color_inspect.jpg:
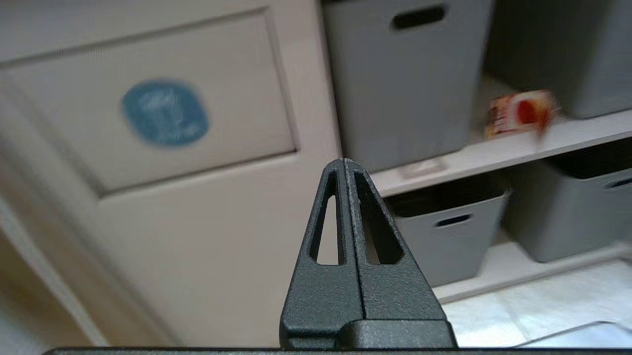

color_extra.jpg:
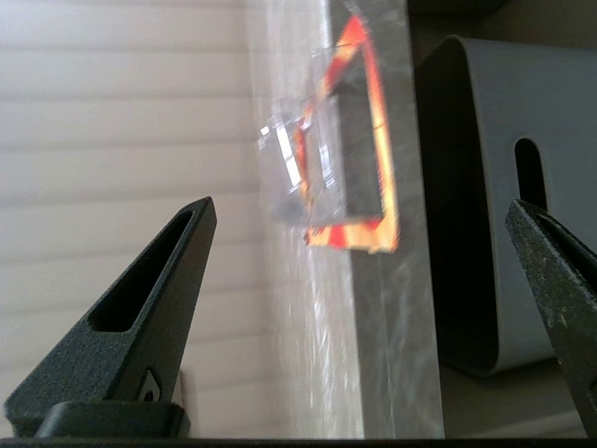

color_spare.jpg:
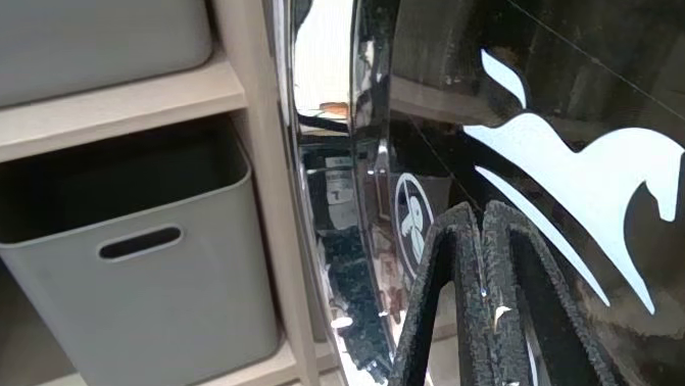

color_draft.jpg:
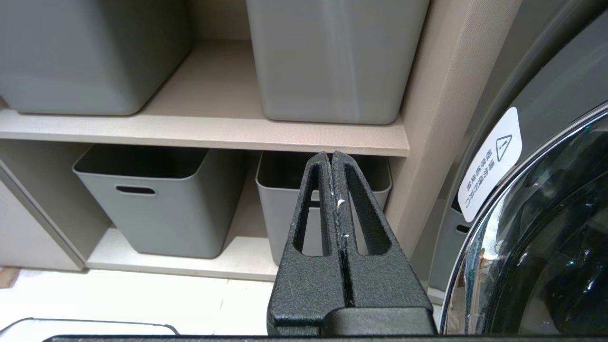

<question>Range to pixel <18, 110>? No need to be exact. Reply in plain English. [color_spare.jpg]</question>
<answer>Roughly 63 centimeters.</answer>
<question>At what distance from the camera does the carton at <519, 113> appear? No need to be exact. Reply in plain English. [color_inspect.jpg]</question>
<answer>The depth is 62 centimeters.</answer>
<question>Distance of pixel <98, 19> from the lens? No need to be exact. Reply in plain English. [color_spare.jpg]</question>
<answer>Maybe 61 centimeters.</answer>
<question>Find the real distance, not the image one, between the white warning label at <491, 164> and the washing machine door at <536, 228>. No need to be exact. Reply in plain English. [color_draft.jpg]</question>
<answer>Looks like 6 centimeters.</answer>
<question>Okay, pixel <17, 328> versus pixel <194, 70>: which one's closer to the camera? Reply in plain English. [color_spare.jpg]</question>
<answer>That would be pixel <194, 70>.</answer>
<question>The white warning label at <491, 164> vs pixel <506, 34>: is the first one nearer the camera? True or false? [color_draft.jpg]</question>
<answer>true</answer>
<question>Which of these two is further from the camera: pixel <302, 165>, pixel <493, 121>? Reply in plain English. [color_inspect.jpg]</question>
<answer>It's pixel <493, 121>.</answer>
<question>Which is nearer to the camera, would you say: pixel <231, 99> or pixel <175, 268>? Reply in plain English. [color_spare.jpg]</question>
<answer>The nearer one is pixel <231, 99>.</answer>
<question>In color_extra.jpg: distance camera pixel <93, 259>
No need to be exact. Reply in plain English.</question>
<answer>Depth: 62 centimeters.</answer>
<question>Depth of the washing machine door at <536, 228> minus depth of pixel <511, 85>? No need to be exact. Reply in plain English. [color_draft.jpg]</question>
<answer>Something like -4 centimeters.</answer>
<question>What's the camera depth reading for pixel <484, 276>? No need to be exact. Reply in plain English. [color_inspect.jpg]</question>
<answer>Looks like 85 centimeters.</answer>
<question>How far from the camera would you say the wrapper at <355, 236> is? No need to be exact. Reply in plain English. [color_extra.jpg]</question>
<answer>About 18 centimeters.</answer>
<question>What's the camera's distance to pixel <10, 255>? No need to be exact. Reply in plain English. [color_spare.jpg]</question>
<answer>Its depth is about 66 centimeters.</answer>
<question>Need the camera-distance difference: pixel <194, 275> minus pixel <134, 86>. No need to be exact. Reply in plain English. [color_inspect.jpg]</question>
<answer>Looks like 20 centimeters.</answer>
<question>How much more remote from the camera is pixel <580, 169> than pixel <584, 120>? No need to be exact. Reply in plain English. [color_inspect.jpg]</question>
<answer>Pixel <580, 169> is farther by 21 centimeters.</answer>
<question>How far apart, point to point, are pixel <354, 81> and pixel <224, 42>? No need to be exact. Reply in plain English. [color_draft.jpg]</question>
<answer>About 47 centimeters apart.</answer>
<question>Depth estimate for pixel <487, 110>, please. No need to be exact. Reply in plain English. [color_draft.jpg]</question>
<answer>About 27 centimeters.</answer>
